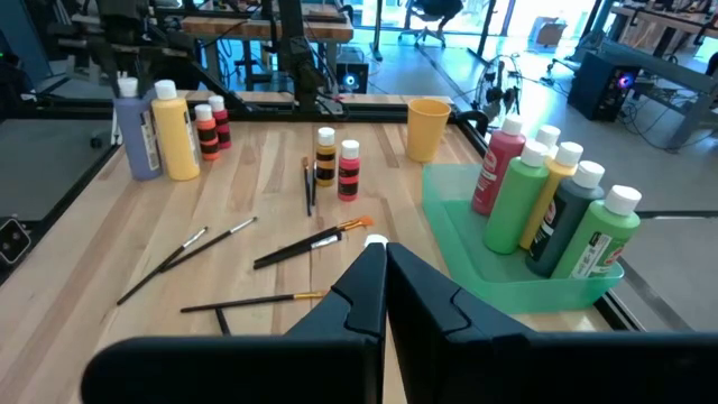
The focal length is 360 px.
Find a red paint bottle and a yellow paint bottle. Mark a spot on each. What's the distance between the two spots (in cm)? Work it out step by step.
Red paint bottle: at (348, 184), depth ≈ 57.9 cm
Yellow paint bottle: at (173, 124), depth ≈ 56.0 cm
Gap in the image plane ≈ 28.7 cm
Depth gap = 57.9 − 56.0 = 1.9 cm
Distance = √(gap in the image plane² + depth gap²) = √(28.7² + 1.9²) = 28.8 cm
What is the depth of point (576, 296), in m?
0.421
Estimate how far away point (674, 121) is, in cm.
305.6
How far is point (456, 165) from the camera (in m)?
0.587
